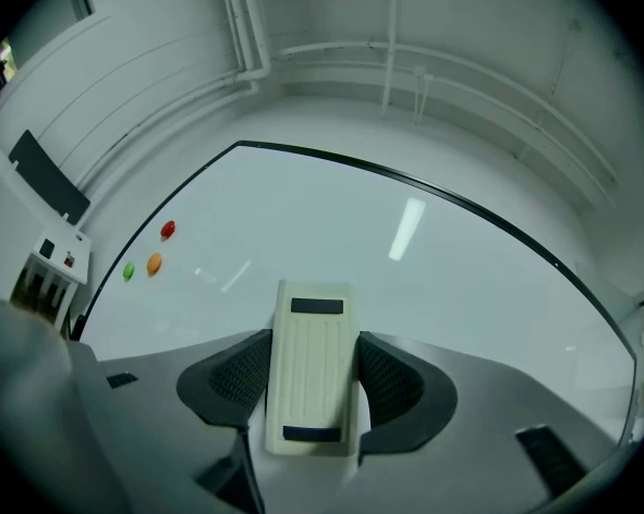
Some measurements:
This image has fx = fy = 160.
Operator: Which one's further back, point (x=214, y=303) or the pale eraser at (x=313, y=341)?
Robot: point (x=214, y=303)
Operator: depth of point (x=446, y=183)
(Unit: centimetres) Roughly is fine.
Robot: 65cm
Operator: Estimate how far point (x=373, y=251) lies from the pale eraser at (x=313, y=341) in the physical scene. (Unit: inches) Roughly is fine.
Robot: 4in
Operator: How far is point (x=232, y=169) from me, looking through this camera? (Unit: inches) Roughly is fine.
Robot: 10in
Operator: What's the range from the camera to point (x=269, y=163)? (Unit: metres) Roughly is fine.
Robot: 0.25m
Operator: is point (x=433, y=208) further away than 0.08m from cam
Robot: yes
